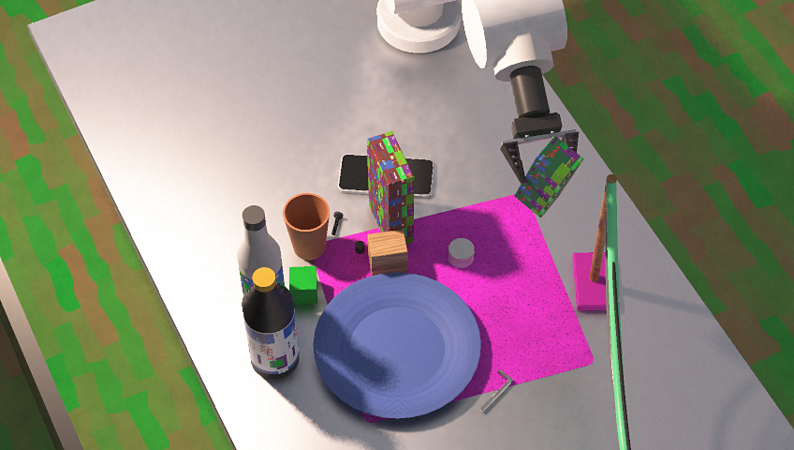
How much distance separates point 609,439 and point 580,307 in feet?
0.671

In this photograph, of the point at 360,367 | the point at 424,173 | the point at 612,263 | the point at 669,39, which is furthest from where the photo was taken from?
the point at 669,39

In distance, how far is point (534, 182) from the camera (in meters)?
2.077

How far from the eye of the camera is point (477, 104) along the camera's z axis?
8.325 feet

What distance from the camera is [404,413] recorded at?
2217mm

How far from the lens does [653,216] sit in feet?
10.881

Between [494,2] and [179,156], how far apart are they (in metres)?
0.630

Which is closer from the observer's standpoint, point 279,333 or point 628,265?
point 279,333

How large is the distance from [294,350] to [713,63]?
1.631m

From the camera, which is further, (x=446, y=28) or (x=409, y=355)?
(x=446, y=28)

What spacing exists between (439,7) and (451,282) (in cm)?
47.8

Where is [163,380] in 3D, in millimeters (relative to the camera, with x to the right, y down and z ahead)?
(-447, 296, 3110)

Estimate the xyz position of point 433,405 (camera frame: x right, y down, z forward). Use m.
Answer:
(0.049, 0.246, 2.224)

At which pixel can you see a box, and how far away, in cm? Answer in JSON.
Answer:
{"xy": [390, 186], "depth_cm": 225.3}

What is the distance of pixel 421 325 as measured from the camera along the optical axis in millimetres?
2310

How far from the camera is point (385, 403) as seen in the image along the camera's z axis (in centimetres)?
223.1

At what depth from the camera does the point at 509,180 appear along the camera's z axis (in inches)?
96.69

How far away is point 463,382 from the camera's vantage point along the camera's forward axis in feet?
7.361

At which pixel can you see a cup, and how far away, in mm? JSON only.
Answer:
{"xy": [307, 224], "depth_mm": 2383}
